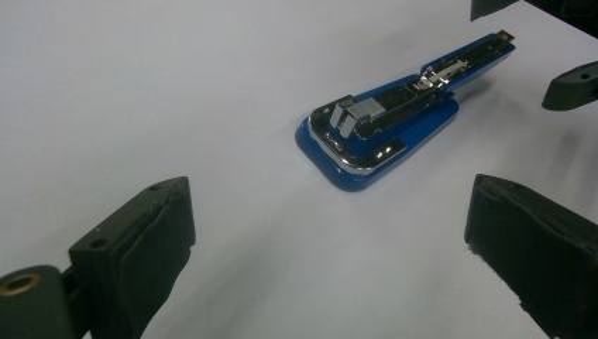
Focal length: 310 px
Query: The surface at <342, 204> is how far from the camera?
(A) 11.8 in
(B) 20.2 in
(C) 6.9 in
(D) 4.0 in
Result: C
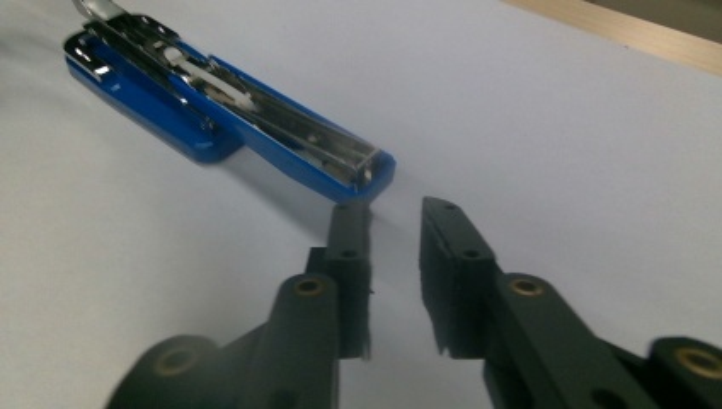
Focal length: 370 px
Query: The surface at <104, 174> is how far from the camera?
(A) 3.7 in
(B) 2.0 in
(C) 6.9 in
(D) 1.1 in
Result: C
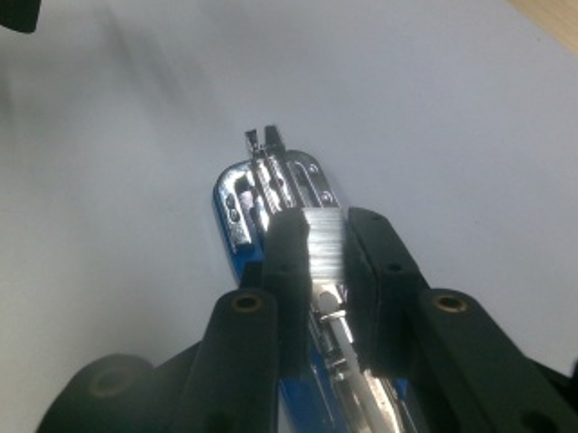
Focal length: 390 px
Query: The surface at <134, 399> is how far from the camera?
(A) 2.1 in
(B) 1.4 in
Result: A
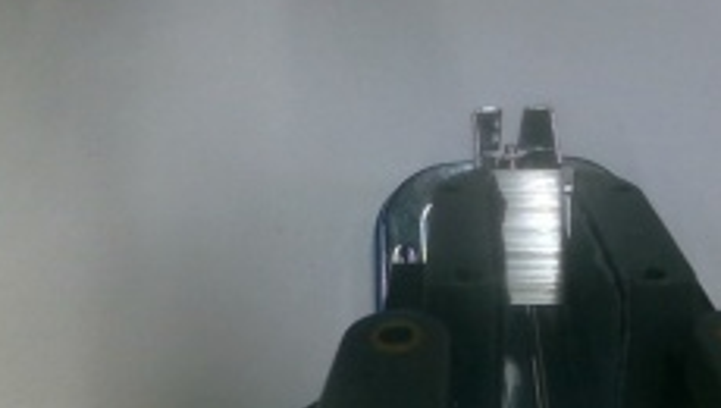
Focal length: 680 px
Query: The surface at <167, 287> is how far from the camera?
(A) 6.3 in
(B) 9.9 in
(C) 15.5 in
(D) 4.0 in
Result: A
